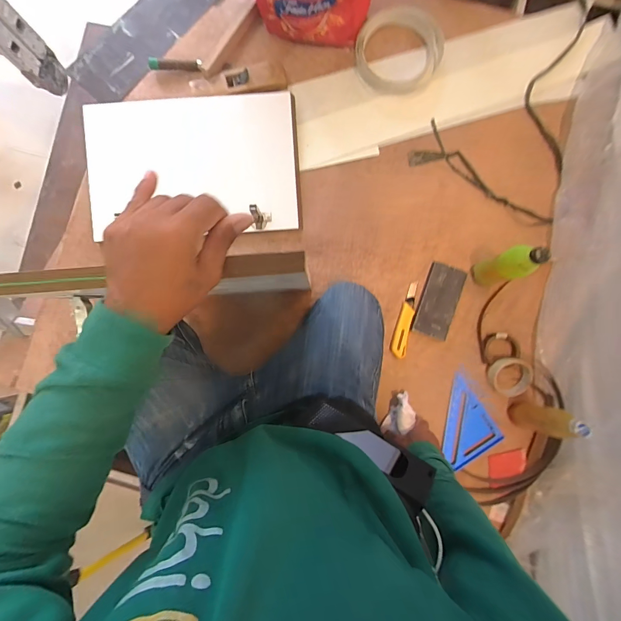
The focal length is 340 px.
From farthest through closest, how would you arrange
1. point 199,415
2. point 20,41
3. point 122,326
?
point 20,41, point 199,415, point 122,326

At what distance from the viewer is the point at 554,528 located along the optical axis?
2.311 ft

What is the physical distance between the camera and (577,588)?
65.9 cm

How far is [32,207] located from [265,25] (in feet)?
3.219

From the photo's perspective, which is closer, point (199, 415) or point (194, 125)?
point (199, 415)

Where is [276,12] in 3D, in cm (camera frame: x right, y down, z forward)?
(-7.7, -68.1, 78.3)

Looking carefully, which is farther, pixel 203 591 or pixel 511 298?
pixel 511 298

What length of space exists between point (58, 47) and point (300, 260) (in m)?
1.691

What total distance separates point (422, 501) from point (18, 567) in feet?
1.321

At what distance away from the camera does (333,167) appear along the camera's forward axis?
0.847 m

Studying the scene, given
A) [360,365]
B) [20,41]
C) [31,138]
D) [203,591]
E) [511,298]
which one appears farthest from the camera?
[31,138]

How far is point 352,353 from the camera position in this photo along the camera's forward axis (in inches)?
23.19

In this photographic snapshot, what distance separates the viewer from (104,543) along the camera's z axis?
3.380ft

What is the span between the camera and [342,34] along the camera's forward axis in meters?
0.829

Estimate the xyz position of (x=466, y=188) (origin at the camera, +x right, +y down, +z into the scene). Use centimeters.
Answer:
(37.2, -29.0, 81.8)

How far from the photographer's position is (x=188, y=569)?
0.246 m

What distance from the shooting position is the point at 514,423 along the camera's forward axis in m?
0.767

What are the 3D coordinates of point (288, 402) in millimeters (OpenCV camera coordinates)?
(-33, 140, 522)

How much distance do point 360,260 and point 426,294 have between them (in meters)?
0.177

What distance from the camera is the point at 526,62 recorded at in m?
0.817

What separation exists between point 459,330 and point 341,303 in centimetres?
32.1

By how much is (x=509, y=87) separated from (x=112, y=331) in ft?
3.252

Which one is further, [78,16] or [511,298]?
[78,16]
